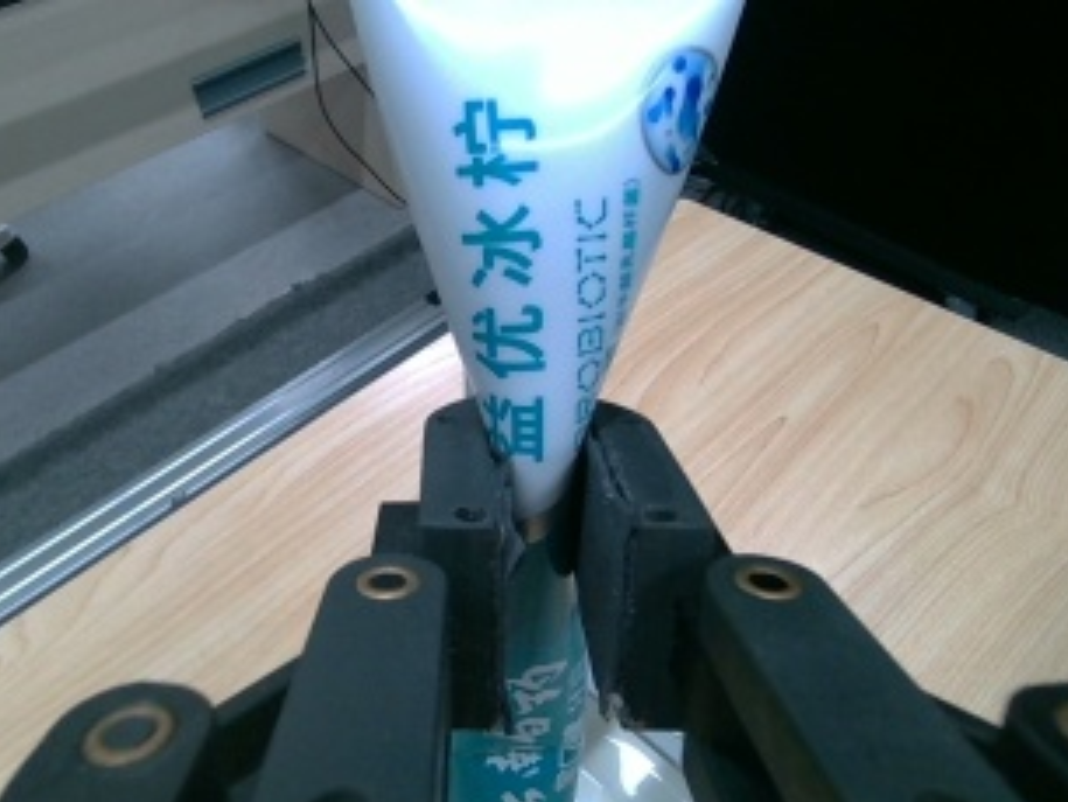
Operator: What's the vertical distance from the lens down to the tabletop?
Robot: It's 30.4 cm up.
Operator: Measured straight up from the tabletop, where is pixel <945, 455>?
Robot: It's 0.0 cm up.
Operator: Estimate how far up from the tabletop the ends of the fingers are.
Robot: The tips are 21.5 cm up.
